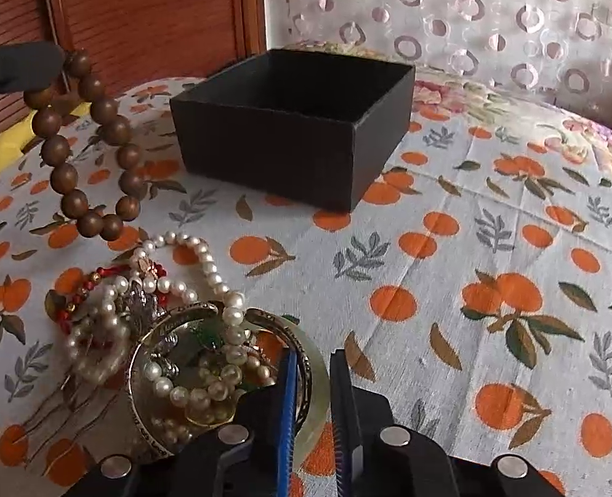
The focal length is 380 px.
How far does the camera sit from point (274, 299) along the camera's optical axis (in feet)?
0.572

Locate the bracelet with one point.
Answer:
(93, 147)

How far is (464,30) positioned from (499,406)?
2.068m

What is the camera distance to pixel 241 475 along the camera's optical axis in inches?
2.62

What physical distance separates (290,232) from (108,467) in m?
0.159

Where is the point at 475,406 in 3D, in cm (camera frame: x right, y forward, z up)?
(6.7, 13.0, -6.2)

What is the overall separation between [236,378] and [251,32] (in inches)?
58.38

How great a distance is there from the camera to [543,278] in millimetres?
175

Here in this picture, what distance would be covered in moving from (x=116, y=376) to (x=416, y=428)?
126 millimetres

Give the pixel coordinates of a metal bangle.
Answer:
[142, 387]

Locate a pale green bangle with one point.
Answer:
(311, 395)

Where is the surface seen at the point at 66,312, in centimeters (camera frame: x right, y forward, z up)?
(-12.3, 16.5, -3.1)

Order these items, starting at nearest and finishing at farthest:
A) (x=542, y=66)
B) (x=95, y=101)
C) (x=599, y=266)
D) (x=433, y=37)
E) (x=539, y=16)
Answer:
(x=95, y=101)
(x=599, y=266)
(x=539, y=16)
(x=542, y=66)
(x=433, y=37)

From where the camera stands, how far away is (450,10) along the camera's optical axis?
5.206ft

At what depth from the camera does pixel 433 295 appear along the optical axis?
0.172 metres

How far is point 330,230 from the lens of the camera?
0.208 meters

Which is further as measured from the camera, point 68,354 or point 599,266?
point 599,266

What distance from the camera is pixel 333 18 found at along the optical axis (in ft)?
6.306

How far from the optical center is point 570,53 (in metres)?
1.385

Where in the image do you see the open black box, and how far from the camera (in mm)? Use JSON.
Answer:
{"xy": [266, 147], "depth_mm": 210}

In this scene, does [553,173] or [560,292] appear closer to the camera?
[560,292]

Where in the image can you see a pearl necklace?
[193, 246]
